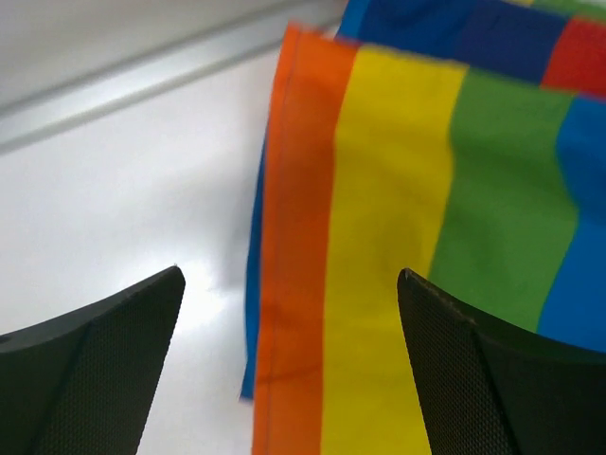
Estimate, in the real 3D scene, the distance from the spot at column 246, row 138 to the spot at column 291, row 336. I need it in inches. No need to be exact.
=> Roughly 5 in.
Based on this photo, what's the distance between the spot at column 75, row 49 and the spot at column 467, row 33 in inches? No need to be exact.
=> I'd say 10 in.
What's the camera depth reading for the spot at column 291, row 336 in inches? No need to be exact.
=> Close to 10 in.
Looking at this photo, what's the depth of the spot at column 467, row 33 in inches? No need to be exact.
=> Maybe 10 in.
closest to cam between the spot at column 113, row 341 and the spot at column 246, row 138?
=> It looks like the spot at column 113, row 341 is nearer.
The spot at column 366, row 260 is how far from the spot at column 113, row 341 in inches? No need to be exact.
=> 7 in
